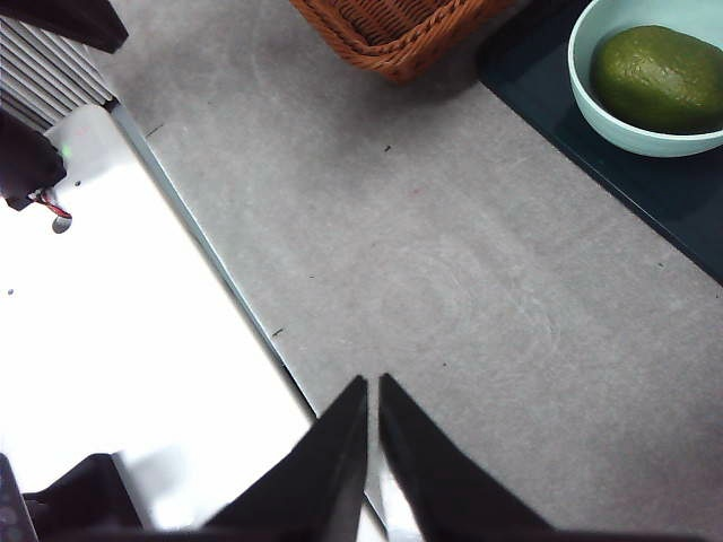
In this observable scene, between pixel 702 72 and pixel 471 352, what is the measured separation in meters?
0.207

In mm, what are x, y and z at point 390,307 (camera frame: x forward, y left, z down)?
(341, -13, 26)

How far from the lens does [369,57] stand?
33.3 centimetres

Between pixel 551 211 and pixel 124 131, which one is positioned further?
pixel 124 131

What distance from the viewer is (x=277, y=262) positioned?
0.373 meters

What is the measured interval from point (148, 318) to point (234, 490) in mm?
142

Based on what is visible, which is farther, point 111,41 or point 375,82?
point 375,82

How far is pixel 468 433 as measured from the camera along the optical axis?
306 millimetres

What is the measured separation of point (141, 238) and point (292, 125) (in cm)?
15.0

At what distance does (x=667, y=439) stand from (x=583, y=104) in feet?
0.644

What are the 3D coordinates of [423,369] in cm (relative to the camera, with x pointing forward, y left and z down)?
(32.3, -3.3, 6.4)

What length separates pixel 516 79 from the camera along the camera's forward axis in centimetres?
37.0

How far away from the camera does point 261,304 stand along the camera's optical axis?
1.198 feet

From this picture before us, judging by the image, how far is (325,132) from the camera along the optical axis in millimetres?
399

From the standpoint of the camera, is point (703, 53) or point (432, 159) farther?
point (432, 159)

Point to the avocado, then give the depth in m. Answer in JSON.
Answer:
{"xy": [663, 77], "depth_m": 0.293}

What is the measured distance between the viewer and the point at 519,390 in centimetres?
30.6

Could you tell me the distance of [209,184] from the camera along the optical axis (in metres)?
0.410
